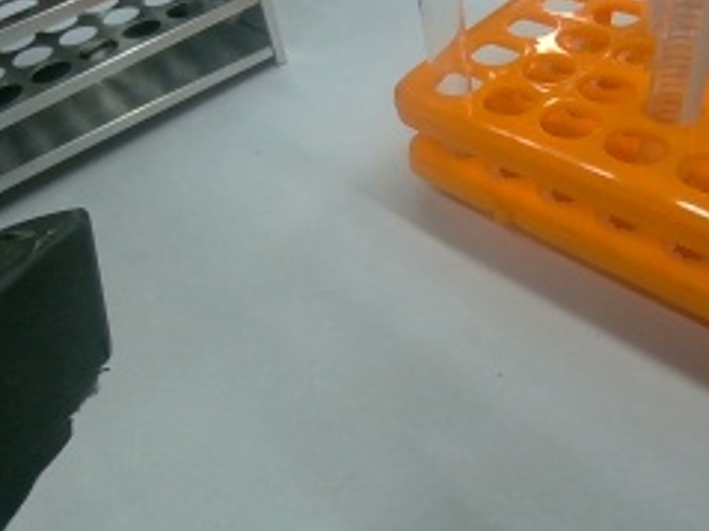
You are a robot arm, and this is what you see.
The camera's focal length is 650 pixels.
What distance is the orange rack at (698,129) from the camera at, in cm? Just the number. 18.5
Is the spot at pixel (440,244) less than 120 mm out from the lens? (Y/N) N
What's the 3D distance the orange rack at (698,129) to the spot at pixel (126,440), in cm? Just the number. 19.7
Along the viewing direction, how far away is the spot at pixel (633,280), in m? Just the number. 0.197
